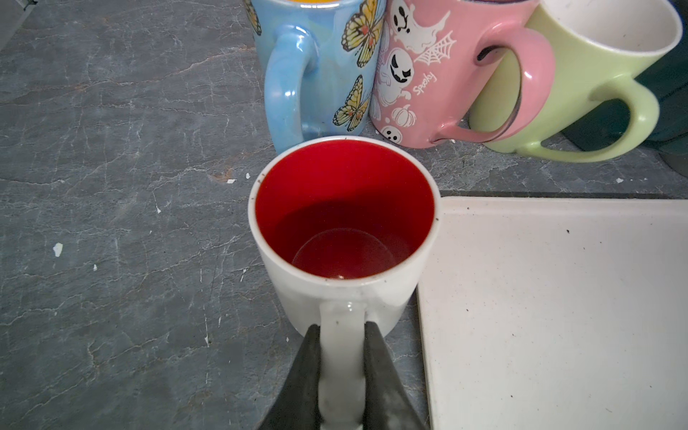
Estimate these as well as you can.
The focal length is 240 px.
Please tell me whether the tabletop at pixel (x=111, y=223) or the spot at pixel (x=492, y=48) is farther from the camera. The tabletop at pixel (x=111, y=223)
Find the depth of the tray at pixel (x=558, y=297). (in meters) Around 0.175 meters
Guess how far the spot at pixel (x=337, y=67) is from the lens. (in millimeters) Around 140 millimeters
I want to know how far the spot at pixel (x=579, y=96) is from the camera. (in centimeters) Around 15.1 centimeters
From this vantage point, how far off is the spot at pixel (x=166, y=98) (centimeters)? Around 23.7 centimeters
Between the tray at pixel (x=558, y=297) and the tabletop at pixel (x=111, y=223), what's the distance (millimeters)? Around 342 millimeters
